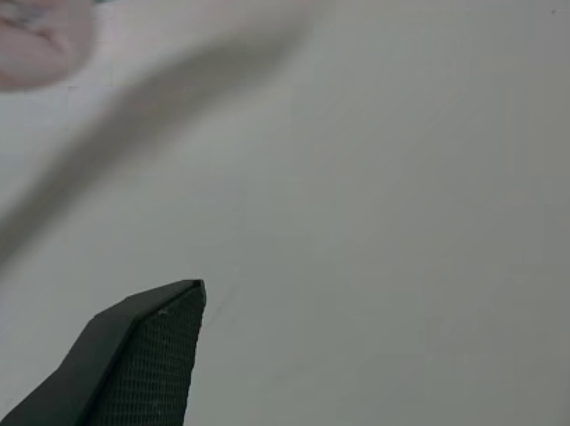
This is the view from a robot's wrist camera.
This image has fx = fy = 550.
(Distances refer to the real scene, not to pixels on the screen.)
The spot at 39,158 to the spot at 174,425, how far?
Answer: about 0.424 metres
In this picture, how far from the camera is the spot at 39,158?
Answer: about 0.462 metres
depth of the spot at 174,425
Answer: about 0.085 metres
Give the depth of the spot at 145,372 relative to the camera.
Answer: about 0.074 metres
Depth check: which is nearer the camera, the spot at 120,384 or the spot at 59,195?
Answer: the spot at 120,384
